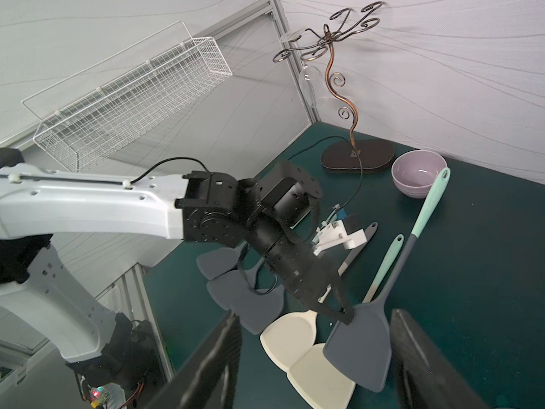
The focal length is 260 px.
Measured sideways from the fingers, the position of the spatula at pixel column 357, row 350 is 6.5 centimeters right.
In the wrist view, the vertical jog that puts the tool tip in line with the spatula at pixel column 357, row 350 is 28.2 centimeters down.
